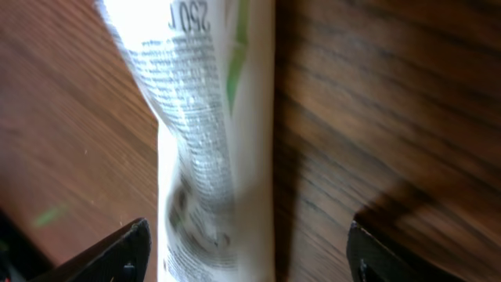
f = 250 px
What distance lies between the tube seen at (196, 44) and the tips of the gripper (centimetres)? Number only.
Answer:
6.8
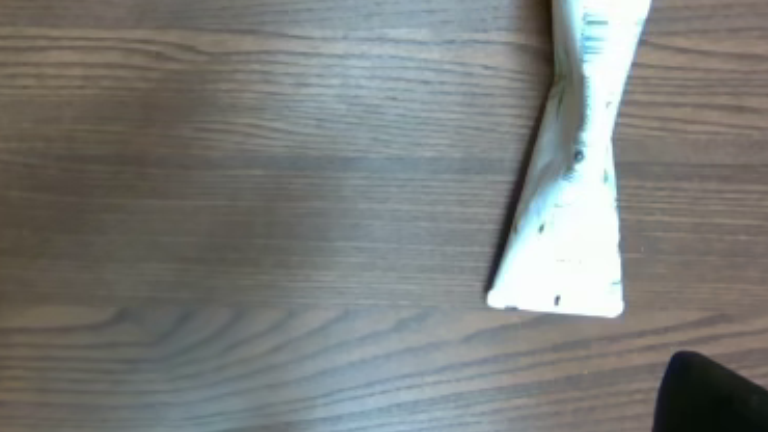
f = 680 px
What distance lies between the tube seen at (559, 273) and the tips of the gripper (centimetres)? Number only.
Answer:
31.8
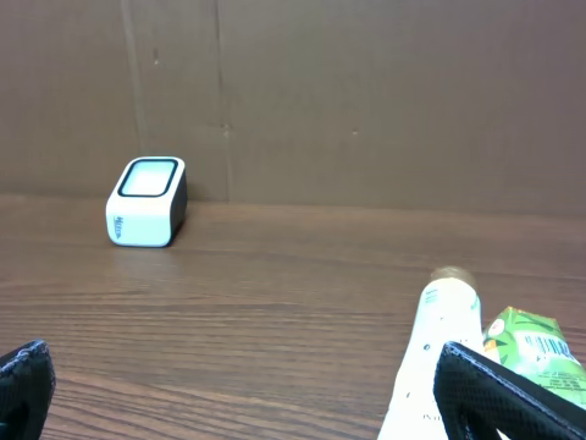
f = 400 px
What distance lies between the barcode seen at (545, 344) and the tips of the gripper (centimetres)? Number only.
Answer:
27.5
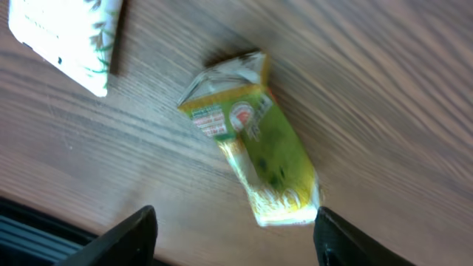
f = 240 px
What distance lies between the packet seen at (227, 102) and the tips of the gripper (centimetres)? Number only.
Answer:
6.3
